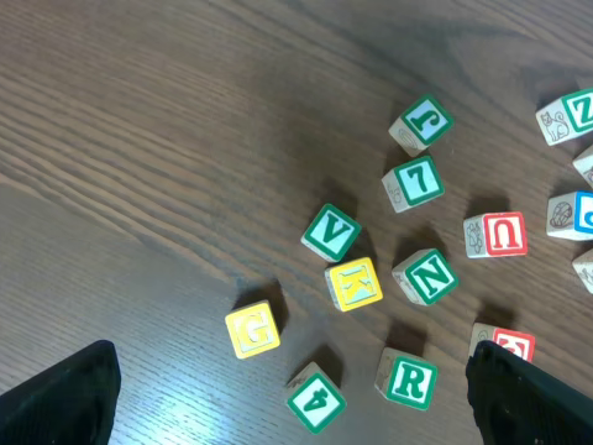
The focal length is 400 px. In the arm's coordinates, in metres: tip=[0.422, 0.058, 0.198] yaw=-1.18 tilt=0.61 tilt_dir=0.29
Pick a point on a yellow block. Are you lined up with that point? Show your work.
Yellow block: at (352, 279)
Spot straight below the gripper: (270, 313)
Offset right in the picture: about 0.055 m
Offset up in the picture: about 0.023 m
Picture right, in the arm's axes = (cos(yaw), sin(yaw)) = (cos(-1.18), sin(-1.18)) = (0.381, -0.925)
Picture up, in the arm's axes = (-sin(yaw), cos(yaw)) = (0.925, 0.381)
Move = offset right * picture right + offset up * picture up = 0.055 * (0.381, -0.925) + 0.023 * (0.925, 0.381) = (0.042, -0.042) m
New position = tip + move = (0.422, 0.058) + (0.042, -0.042) = (0.464, 0.016) m
Distance to move = sqrt(0.042^2 + (-0.042)^2) = 0.059 m
Lined up (within 0.02 m)? 0.059 >= 0.02, so no
